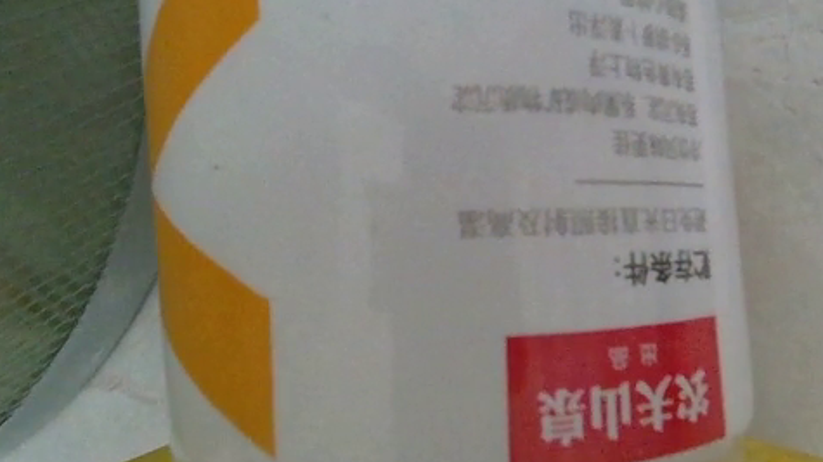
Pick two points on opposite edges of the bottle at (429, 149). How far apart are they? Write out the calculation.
True span ≈ 6.3 cm
Edges: (154, 171), (727, 126)
Span in the image = √((727 − 154)² + (171 − 126)²) = 575 px
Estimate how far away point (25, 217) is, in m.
0.107
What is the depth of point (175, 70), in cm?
6.6
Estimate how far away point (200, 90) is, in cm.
6.3
